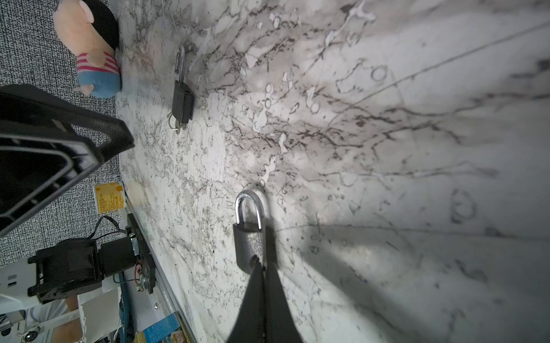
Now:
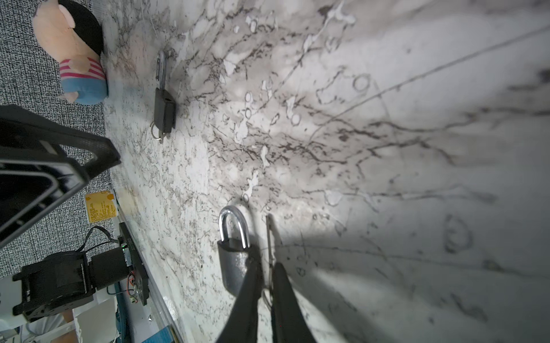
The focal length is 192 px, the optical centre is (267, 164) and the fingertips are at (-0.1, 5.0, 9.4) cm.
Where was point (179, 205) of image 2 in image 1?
[192, 194]
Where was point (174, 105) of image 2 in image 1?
[193, 97]
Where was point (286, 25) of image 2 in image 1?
[309, 22]
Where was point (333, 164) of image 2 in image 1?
[350, 147]
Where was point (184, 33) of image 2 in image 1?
[206, 29]
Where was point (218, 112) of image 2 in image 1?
[238, 103]
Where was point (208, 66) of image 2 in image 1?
[230, 60]
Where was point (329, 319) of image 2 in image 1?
[340, 292]
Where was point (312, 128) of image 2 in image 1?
[331, 115]
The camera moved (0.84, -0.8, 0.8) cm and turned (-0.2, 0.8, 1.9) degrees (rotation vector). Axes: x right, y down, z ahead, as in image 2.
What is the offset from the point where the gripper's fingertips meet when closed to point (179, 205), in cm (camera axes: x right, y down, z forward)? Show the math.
In image 1: (192, 194)
Lens distortion: small
With the camera's turn undone = (192, 194) rotated by (0.2, -0.8, -1.9) degrees = (190, 196)
Parallax in x = 190 - 179 = 11 px
Pixels from centre = 190 - 267 = -77 px
Depth = (focal length * move right - pixels from centre * move ahead) / parallax = (192 * 0.84 - (-77) * 0.8) / 11 = (161.28 - (-61.6)) / 11 = 222.88 / 11 = 20.3 cm
Right of the camera ~ -9.3 cm
Down from the camera ~ 4.1 cm
Offset = (right, down, depth) - fingertips = (-9.3, 4.1, 20.3) - (-0.1, 5.0, 9.4) = (-9.2, -0.9, 10.9) cm
Between the fingers? no
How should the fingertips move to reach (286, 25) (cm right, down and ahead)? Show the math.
In image 1: (309, 22)
Lens distortion: small
With the camera's turn undone = (309, 22) rotated by (0.2, -0.8, -1.9) degrees = (302, 20)
Parallax in x = 302 - 286 = 16 px
Pixels from centre = 302 - 267 = 35 px
Depth = (focal length * move right - pixels from centre * move ahead) / parallax = (192 * 0.84 - 35 * 0.8) / 16 = (161.28 - 28) / 16 = 133.28 / 16 = 8.3 cm
Right of the camera ~ 0.9 cm
Down from the camera ~ -5.6 cm
Offset = (right, down, depth) - fingertips = (0.9, -5.6, 8.3) - (-0.1, 5.0, 9.4) = (1.0, -10.6, -1.1) cm
Between the fingers? no
